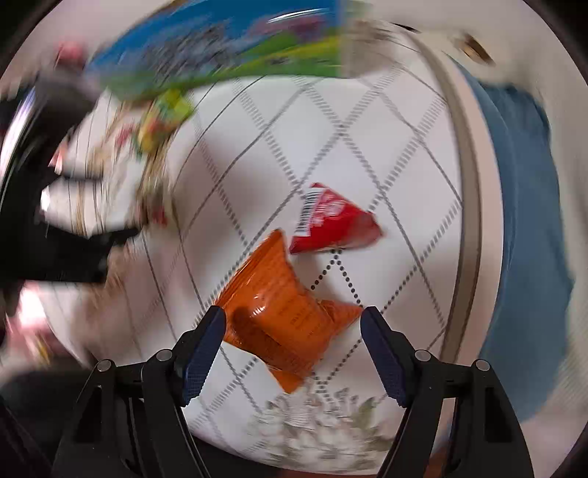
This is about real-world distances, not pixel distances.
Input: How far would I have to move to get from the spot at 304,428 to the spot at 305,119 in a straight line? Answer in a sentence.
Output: I get 24.5 cm.
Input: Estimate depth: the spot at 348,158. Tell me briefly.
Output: Estimated at 14.7 cm.
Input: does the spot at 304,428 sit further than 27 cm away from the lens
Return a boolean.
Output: False
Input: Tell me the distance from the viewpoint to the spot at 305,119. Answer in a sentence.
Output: The spot at 305,119 sits about 15.5 cm away.
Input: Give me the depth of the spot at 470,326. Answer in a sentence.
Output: That's 12.6 cm.
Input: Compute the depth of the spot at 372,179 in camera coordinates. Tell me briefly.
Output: About 14.5 cm.
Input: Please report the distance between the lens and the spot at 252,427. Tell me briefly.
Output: Roughly 14.7 cm.
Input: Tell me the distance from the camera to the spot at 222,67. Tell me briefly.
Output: Roughly 16.8 cm.
